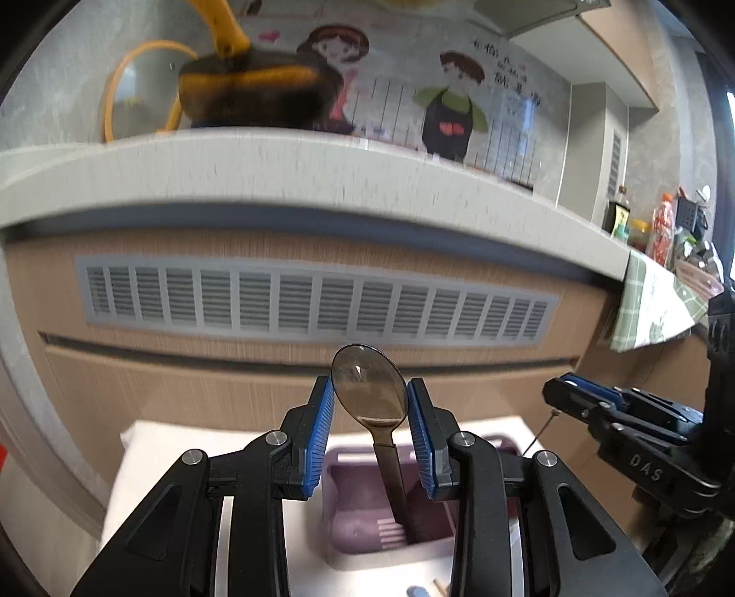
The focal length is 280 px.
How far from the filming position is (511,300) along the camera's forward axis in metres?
0.305

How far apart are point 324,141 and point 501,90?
3.019ft

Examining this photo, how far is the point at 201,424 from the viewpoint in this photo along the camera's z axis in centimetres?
29.3

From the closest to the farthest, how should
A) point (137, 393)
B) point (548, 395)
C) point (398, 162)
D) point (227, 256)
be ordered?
point (548, 395), point (398, 162), point (227, 256), point (137, 393)

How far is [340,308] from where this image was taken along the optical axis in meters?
0.264

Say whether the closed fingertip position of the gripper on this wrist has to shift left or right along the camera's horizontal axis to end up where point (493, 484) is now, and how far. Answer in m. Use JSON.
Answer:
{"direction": "right", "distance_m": 0.031}

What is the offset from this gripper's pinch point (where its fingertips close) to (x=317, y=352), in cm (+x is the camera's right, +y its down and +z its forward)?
(-5.1, 0.7, 14.9)

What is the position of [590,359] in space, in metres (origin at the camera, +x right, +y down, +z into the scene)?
(0.433, 0.095, 0.420)

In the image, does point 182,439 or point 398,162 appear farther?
point 182,439

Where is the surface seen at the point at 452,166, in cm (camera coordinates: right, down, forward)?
(6.8, -11.7, 20.2)

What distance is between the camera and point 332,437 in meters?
0.336

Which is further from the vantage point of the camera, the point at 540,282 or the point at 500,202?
the point at 540,282

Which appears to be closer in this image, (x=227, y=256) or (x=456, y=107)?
(x=227, y=256)

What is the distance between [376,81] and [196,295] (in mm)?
758

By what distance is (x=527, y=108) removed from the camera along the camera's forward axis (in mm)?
692

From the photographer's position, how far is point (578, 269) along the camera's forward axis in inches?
12.38

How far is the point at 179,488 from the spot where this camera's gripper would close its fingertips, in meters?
0.095

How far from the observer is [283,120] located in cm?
35.3

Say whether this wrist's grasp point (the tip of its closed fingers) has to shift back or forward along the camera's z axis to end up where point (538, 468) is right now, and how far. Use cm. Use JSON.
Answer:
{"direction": "back", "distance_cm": 7.2}

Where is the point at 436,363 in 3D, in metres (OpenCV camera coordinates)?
(0.079, 0.062, 0.322)

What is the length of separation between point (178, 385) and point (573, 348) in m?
0.583

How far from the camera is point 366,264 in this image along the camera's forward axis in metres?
0.251

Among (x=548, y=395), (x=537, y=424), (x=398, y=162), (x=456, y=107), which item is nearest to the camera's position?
(x=548, y=395)

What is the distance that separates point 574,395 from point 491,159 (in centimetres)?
88.6

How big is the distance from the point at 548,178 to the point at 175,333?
3.893ft

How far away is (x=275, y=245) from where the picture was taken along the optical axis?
0.226 metres

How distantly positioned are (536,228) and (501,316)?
115 mm
